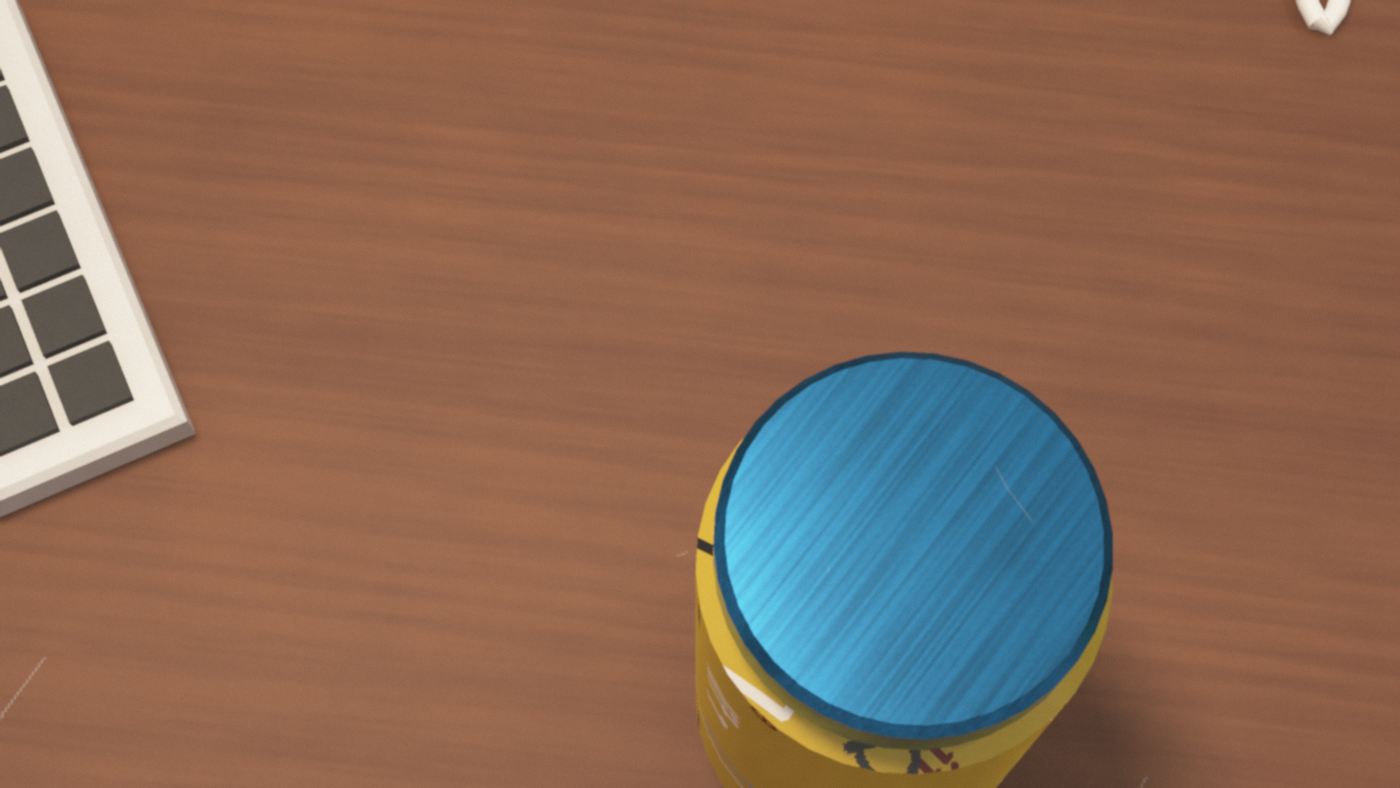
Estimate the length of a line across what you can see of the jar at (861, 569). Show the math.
Actual size ≈ 7.4 cm
Edges: (696, 569), (1112, 569)
Size in pixels = 1112 − 696 = 416 px
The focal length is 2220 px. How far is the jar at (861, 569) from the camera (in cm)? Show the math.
Distance = focal length × actual size / size in pixels = 2220 × 7.4 / 416 = 39.5 cm
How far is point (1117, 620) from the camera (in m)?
0.536
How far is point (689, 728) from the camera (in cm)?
52.7
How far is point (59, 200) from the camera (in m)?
0.556
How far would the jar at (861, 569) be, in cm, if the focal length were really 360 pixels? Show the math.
Distance = focal length × actual size / size in pixels = 360 × 7.4 / 416 = 6.4 cm
